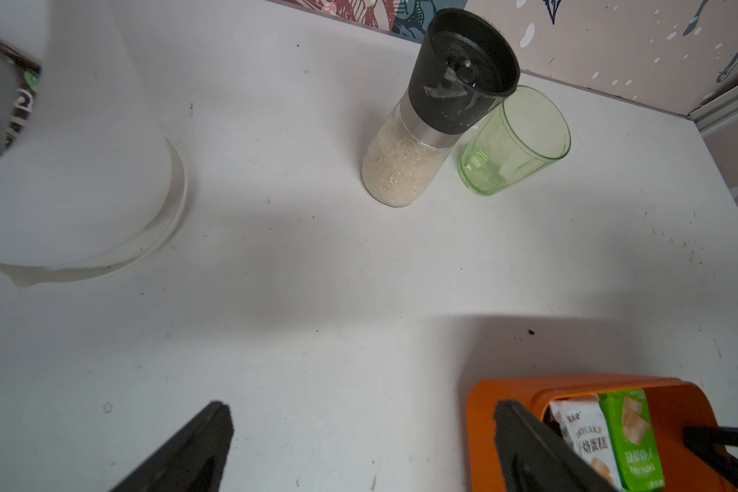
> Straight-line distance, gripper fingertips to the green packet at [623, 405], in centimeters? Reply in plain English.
Distance from the fingertips to the green packet at [623, 405]: 22.2 centimetres.
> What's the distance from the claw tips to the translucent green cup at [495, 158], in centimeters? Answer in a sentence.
The gap between the jaw tips and the translucent green cup is about 23.8 centimetres.
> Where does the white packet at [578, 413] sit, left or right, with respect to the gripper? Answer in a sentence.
The side of the gripper that the white packet at [578, 413] is on is the right.
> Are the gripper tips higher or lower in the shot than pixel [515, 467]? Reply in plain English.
The gripper tips are higher in the shot.
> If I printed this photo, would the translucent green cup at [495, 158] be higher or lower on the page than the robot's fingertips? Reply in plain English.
The translucent green cup at [495, 158] is higher in the photo.
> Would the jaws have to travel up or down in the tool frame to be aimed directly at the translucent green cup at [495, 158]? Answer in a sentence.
In the end effector's frame, pointing straight at the translucent green cup at [495, 158] requires the gripper to move up.
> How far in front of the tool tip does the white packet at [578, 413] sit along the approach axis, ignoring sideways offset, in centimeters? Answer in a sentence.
Counting only the direction the gripper points, the white packet at [578, 413] is ahead of the jaw tips by 6.1 centimetres.
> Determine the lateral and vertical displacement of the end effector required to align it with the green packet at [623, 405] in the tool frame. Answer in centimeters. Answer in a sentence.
In the gripper's frame, pointing the fingers straight at the green packet at [623, 405] calls for a shift of 18.5 centimetres right and 9.7 centimetres down.
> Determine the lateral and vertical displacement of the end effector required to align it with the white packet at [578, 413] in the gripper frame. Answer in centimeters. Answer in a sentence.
To center the white packet at [578, 413] on the tool axis, the gripper moves 14.2 centimetres right and 8.9 centimetres down.
